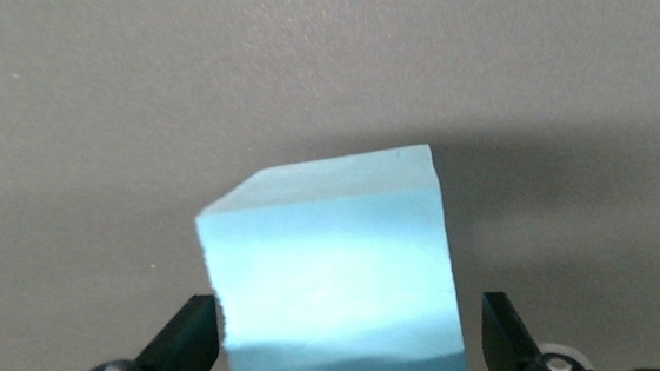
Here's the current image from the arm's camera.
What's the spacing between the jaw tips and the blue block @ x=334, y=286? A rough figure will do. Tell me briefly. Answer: 6 cm from the fingertips.
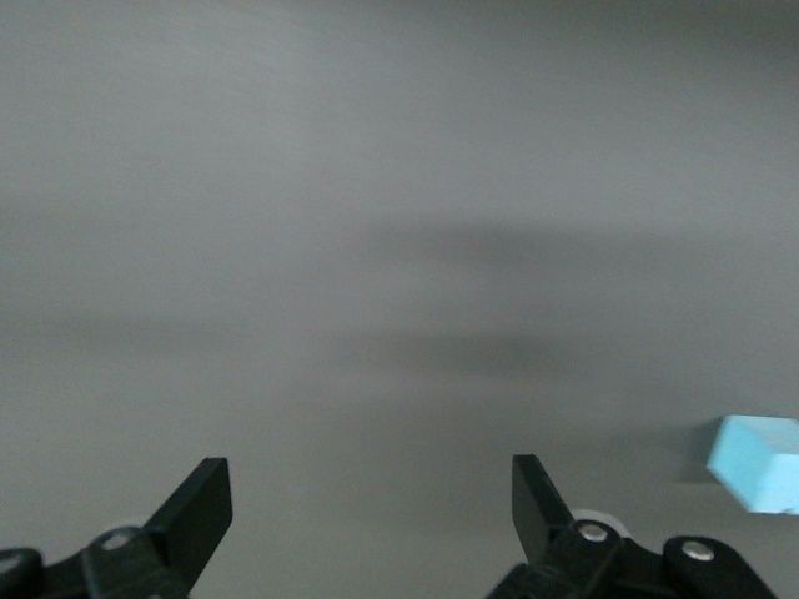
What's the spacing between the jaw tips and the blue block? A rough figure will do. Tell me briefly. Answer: 40 cm from the fingertips.
